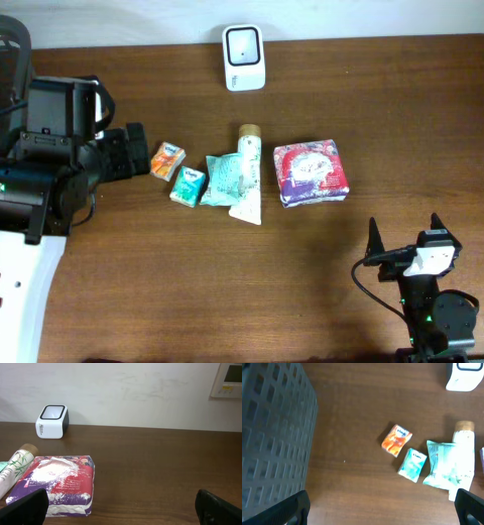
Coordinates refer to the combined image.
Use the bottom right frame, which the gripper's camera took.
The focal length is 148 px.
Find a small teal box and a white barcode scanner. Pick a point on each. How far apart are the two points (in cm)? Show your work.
Small teal box: at (412, 465), depth ≈ 38.0 cm
White barcode scanner: at (465, 374), depth ≈ 40.4 cm
Difference in the image plane ≈ 29.0 cm
Depth difference = 40.4 - 38.0 = 2.4 cm
Total distance = √(difference in the image plane² + depth difference²) = √(29.0² + 2.4²) = 29.1 cm
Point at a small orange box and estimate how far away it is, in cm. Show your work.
Pixel: (396, 439)
Edge pixels: (388, 452), (404, 429)
Size in the image = √((404 - 388)² + (452 - 429)²) = 28 px
Real size ≈ 7.8 cm
Depth = focal length · real size / size in the image = 148 · 7.8 / 28 = 41.2 cm
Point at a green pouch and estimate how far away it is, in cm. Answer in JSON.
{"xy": [441, 469], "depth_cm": 36.5}
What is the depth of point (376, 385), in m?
0.458
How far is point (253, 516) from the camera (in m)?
0.207
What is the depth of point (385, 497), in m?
0.390
